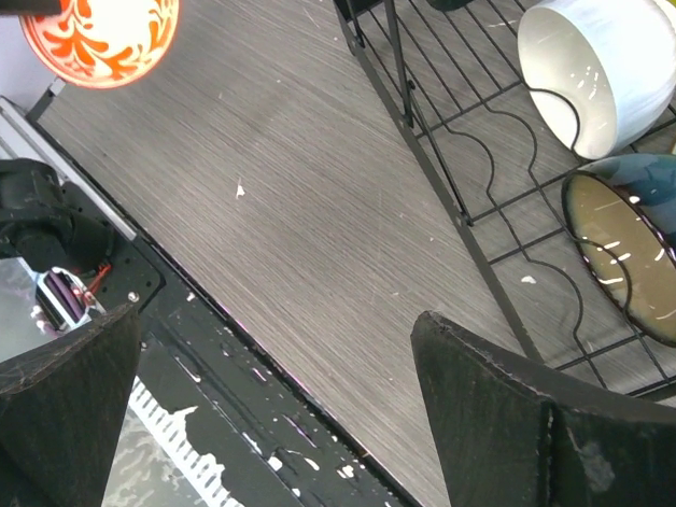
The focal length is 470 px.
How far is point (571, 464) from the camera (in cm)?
6.8
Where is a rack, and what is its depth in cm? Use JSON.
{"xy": [436, 56], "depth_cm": 43.9}
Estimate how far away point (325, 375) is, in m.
0.41
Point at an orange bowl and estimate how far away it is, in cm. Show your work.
Position in the image: (100, 43)
Endpoints: (30, 44), (169, 44)
Span in pixels = 169 - 30 = 139 px
Physical span ≈ 9.8 cm
Distance = focal length · physical span / span in pixels = 470 · 9.8 / 139 = 33.1 cm
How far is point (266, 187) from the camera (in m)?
0.47
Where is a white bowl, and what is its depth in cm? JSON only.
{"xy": [602, 47], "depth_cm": 27.3}
